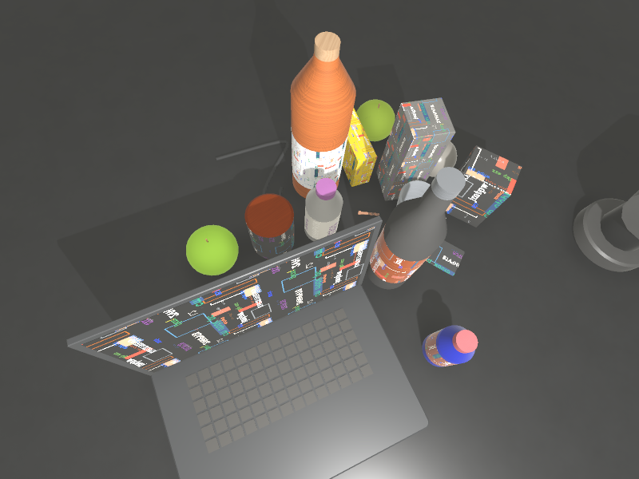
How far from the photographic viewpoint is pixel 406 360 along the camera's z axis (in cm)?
61.6

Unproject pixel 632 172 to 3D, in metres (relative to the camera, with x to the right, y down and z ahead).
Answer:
(0.632, -0.135, 0.776)

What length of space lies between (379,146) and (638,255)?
49.5 cm

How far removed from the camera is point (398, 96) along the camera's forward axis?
81.8cm

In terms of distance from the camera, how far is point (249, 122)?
2.532 feet

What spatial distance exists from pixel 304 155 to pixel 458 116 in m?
0.402

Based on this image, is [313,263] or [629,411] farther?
[629,411]

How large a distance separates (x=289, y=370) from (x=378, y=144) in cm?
45.9

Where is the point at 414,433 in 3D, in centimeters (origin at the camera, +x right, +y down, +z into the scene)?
(14.1, 28.6, 56.7)

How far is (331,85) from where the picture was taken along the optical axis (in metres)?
0.474

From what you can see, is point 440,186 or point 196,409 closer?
point 440,186

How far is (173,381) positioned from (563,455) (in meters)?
0.596

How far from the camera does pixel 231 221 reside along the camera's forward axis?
0.689 meters

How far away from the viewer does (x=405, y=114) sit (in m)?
0.559

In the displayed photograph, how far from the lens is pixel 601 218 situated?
2.272 feet

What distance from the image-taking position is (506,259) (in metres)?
0.691

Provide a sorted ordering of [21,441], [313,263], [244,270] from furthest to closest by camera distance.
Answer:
[21,441], [313,263], [244,270]
